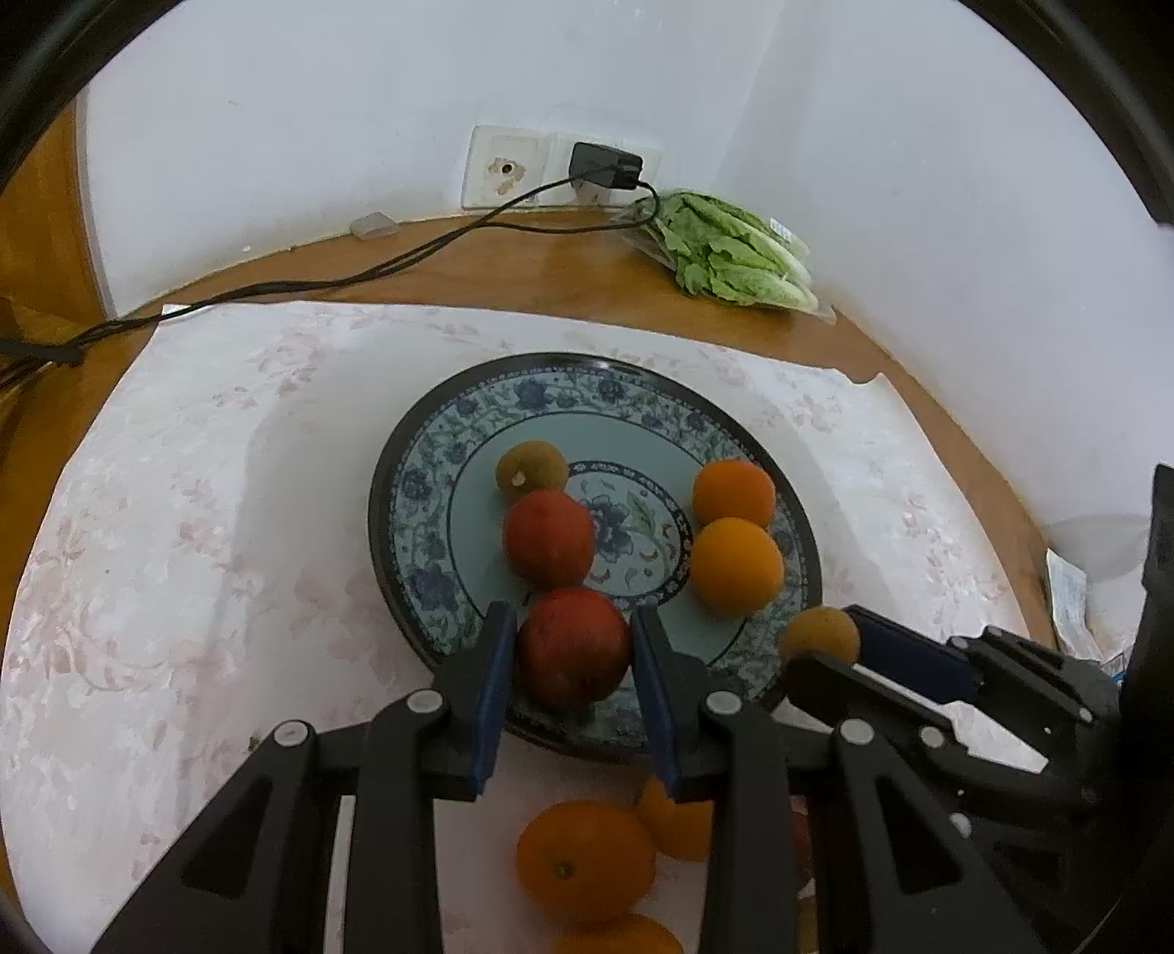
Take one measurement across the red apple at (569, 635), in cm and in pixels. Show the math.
Real size ≈ 3.2 cm
Endpoints: (556, 589), (589, 703)
Size in pixels = √((589 − 556)² + (703 − 589)²) = 119 px
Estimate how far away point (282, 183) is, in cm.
22.7
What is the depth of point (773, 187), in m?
0.479
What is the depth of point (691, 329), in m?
0.315
